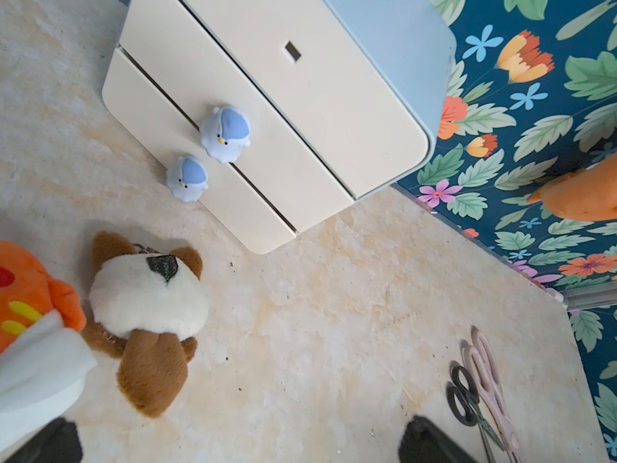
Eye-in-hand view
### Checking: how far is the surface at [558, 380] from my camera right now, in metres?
0.649 m

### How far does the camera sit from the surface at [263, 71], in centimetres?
19.1 cm

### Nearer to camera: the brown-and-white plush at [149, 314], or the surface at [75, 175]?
the brown-and-white plush at [149, 314]

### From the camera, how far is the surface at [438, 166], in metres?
0.525 m

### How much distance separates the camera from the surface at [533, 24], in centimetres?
36.6 cm

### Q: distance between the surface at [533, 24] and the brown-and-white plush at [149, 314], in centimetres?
41.4 cm

